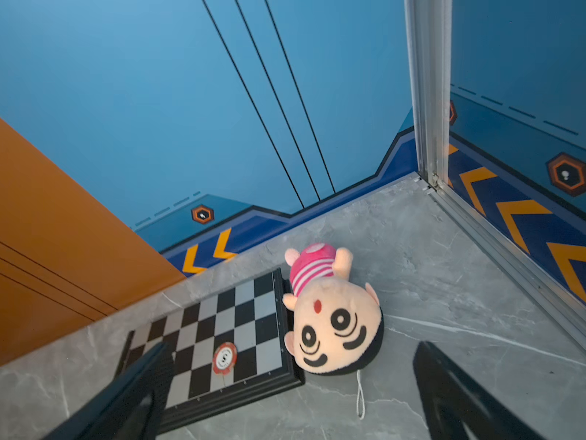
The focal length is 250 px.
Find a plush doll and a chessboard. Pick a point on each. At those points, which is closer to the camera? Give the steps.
Plush doll: at (334, 341), depth ≈ 26.7 cm
Chessboard: at (221, 336), depth ≈ 37.9 cm
Compare the depths: 26.7 < 37.9
Answer: plush doll
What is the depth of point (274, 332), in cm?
34.9
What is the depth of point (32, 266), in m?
0.497
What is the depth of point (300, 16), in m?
0.338
